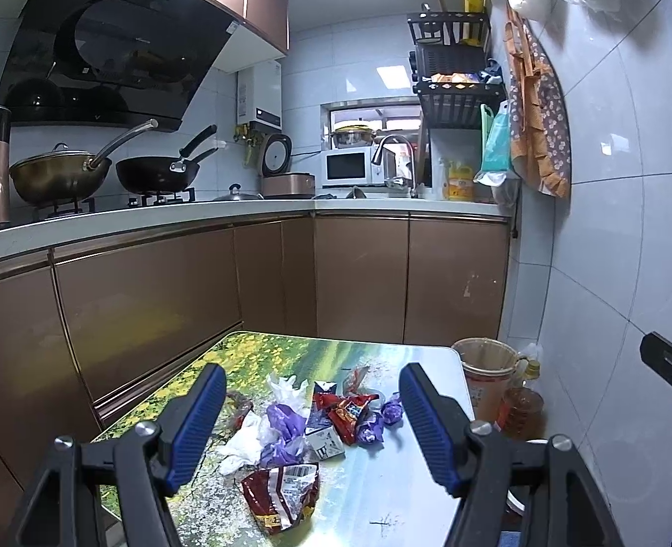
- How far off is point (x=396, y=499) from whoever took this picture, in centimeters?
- 28.6 centimeters
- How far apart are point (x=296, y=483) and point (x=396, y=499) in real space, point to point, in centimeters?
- 12.3 centimeters
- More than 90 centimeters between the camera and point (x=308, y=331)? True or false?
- True
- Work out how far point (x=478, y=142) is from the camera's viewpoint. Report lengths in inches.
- 60.9 inches
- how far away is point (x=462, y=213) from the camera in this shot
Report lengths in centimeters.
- 118.5 centimeters
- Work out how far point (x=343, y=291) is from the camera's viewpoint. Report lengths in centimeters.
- 144.9 centimeters
